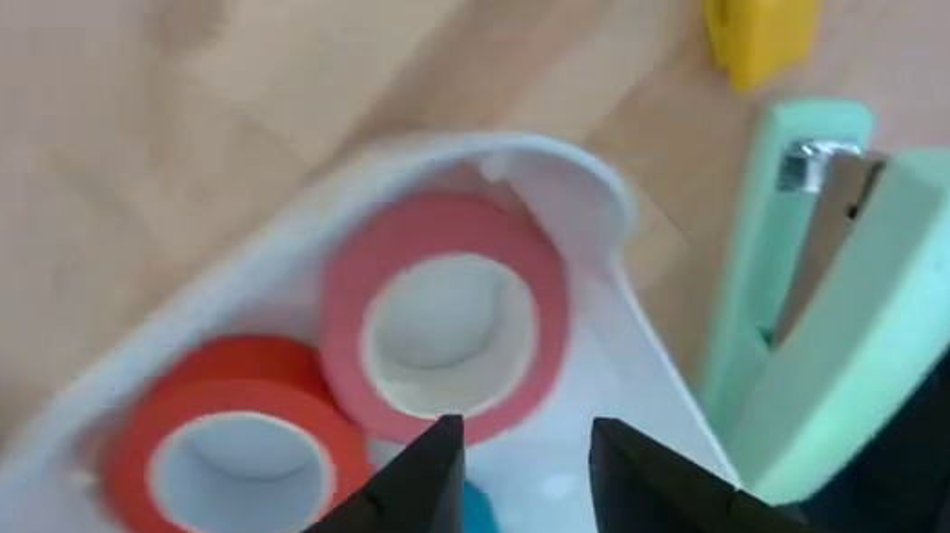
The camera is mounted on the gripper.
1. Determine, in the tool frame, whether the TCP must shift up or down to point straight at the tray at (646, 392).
Down
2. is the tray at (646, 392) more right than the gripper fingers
Yes
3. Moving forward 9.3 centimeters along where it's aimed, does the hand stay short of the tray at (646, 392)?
No
